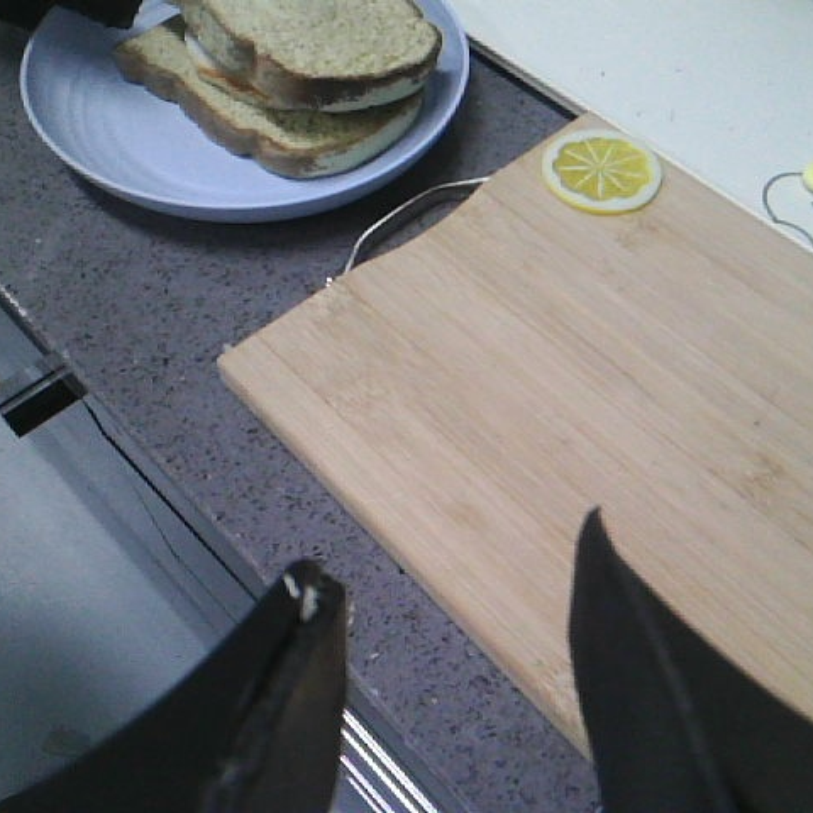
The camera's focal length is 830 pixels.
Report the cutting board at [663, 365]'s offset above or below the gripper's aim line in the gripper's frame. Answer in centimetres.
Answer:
down by 4.4 centimetres
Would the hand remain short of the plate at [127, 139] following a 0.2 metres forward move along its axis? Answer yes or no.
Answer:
yes
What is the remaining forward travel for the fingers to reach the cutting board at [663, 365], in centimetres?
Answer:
23.6 centimetres
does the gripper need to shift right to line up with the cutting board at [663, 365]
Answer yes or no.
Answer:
yes
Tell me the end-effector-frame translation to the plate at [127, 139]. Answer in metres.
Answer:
left by 0.164 metres, then up by 0.039 metres, then forward by 0.348 metres
